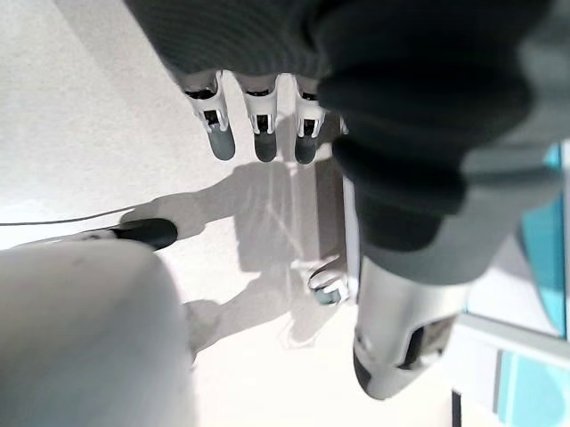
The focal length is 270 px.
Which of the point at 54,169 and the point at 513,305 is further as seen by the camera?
the point at 54,169

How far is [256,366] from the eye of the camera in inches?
28.69

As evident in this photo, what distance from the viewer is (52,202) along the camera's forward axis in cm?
55.3

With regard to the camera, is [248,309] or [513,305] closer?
[513,305]

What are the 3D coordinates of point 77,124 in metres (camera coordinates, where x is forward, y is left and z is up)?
(0.574, 0.423, 0.230)

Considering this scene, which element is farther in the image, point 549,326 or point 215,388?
point 215,388

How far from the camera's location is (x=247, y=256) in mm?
715

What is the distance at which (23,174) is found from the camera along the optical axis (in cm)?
53.5

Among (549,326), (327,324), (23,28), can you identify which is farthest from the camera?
(327,324)

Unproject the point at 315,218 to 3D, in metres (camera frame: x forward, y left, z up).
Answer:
(0.785, -0.100, 0.048)

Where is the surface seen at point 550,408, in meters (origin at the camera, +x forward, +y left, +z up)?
(0.377, -0.374, -0.242)

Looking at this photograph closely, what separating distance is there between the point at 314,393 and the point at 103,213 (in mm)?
732

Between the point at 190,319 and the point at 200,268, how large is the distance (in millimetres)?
126

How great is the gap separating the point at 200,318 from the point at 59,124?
0.511m

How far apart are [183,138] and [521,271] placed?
679 millimetres

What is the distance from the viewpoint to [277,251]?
74.6 centimetres

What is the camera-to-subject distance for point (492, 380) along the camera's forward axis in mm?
442

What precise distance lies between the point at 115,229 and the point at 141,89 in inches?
12.73

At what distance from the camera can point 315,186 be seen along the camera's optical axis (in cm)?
78.2

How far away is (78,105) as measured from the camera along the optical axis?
1.887 feet

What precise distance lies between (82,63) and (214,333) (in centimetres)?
66.3

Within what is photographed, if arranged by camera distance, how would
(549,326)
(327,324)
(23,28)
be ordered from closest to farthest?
(549,326)
(23,28)
(327,324)

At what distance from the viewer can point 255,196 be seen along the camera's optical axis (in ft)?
2.357
